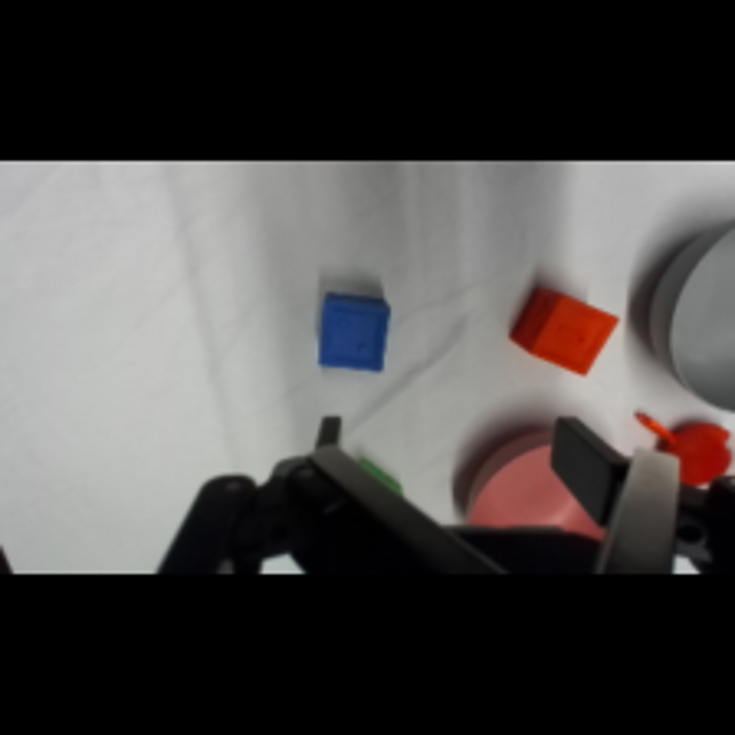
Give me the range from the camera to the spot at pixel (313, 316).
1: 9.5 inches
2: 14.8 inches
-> 2
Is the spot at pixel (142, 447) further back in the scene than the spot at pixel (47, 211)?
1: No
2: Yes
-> 2
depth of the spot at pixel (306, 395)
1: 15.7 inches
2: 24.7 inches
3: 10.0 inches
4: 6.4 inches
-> 1
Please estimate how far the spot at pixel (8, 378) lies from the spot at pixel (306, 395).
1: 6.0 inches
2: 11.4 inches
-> 2
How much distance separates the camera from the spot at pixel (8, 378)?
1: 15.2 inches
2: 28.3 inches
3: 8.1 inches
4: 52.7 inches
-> 1
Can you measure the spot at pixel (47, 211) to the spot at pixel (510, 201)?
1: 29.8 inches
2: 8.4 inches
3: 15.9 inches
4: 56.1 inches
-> 3
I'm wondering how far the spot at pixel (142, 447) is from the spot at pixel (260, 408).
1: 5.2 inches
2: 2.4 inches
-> 1
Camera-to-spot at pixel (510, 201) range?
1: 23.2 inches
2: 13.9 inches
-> 2
